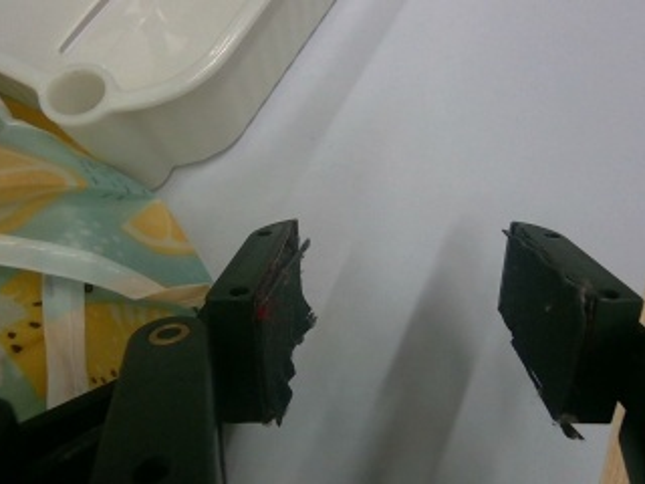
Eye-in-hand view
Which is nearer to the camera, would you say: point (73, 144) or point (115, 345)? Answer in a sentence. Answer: Depth-wise, of point (73, 144) and point (115, 345), the nearer is point (115, 345).
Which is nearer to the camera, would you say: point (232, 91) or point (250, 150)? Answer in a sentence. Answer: Depth-wise, of point (232, 91) and point (250, 150), the nearer is point (232, 91).
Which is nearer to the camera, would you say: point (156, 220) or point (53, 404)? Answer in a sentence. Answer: Depth-wise, of point (156, 220) and point (53, 404), the nearer is point (53, 404).
